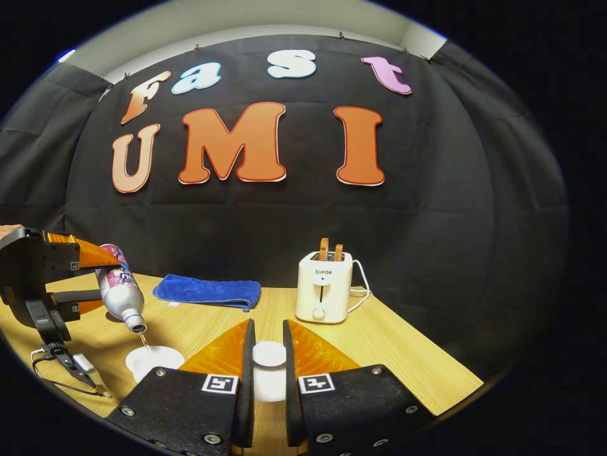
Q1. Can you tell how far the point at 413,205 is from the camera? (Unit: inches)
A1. 23 in

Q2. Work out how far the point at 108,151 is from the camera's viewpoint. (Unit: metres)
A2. 0.51 m

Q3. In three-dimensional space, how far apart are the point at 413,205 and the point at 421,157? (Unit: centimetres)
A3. 19 cm

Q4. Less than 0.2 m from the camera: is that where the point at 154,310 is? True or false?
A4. false

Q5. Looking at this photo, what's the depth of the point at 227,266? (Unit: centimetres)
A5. 62 cm

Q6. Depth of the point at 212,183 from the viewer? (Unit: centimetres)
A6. 57 cm

